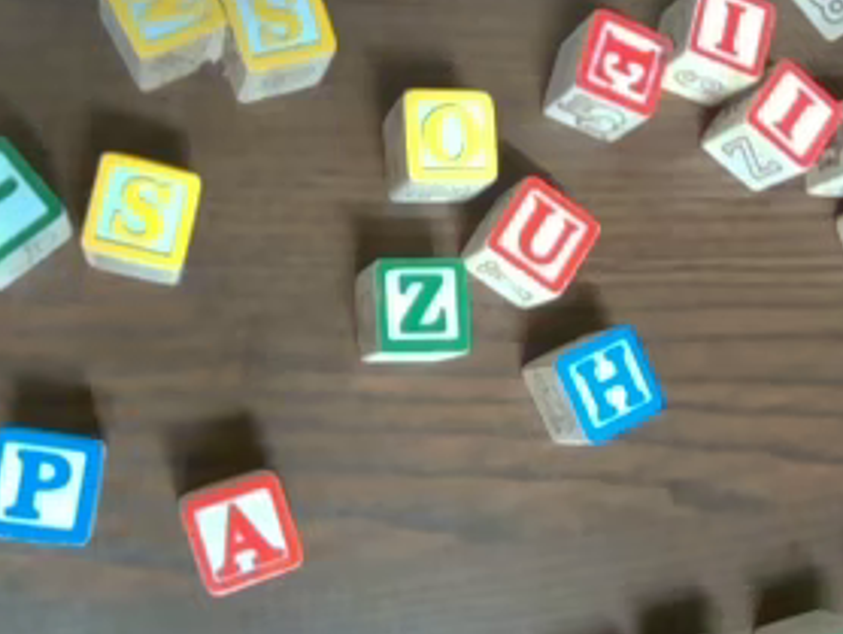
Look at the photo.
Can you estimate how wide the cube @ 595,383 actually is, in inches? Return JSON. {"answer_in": 1.6}
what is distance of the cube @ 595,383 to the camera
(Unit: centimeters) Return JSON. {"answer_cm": 32.0}
